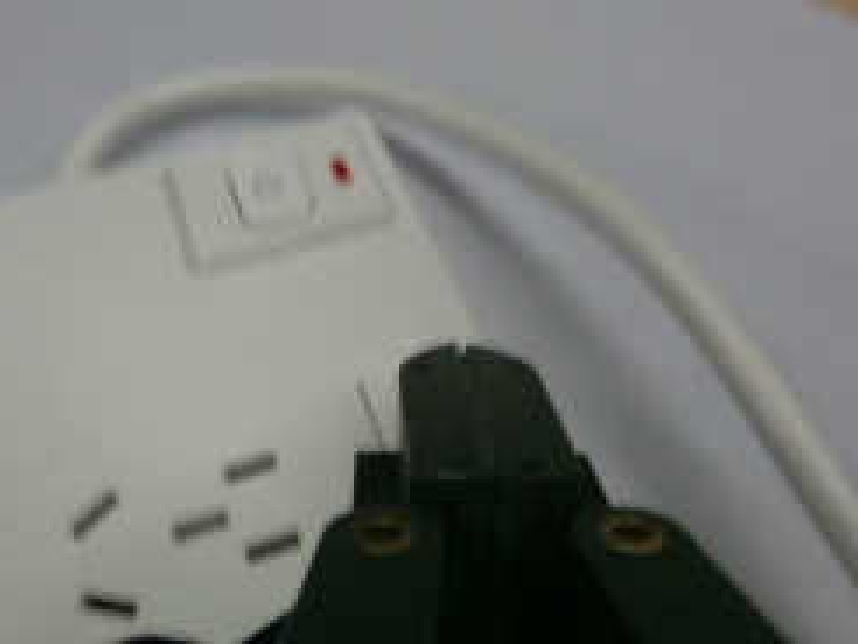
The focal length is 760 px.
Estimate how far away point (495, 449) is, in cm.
8.0
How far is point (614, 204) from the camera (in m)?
0.16
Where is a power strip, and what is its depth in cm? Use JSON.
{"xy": [197, 299], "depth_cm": 12.8}
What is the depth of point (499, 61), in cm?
20.1
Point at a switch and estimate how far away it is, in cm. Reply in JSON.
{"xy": [267, 187], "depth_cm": 13.9}
